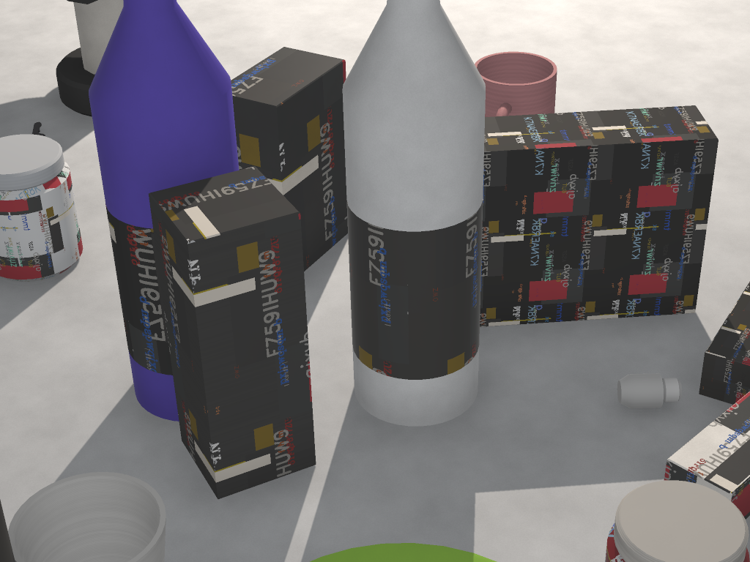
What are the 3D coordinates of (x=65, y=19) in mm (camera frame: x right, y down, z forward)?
(-367, -310, 1536)

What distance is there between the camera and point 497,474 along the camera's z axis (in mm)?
843

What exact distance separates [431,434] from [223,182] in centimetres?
23.0

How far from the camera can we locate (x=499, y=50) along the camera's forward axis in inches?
56.20

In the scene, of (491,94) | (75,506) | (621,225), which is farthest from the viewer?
(491,94)

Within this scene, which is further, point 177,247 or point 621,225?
point 621,225

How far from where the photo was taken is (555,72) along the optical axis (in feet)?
3.619

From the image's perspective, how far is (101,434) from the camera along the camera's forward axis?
2.911 ft

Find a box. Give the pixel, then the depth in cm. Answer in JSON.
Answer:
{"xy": [594, 214], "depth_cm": 93.7}

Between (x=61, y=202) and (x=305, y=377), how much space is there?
0.323 meters

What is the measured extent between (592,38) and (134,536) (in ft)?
3.007

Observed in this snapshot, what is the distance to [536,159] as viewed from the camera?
0.909 metres

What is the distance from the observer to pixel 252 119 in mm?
971

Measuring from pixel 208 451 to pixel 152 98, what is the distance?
8.77 inches

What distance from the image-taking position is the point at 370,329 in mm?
858

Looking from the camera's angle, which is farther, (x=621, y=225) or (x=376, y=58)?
(x=621, y=225)

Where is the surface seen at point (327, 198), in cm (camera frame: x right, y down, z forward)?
(-3.9, -6.7, 105.7)

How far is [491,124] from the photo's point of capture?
3.078 ft
